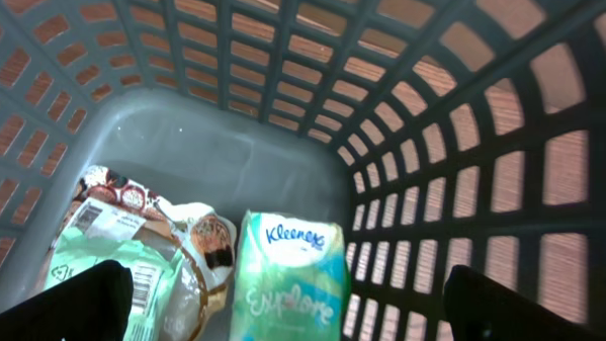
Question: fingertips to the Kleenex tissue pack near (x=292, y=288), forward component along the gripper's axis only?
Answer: About 4.2 cm

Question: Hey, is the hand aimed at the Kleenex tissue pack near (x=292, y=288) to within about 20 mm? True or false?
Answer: False

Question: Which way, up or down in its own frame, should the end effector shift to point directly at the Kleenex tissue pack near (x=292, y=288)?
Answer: Down

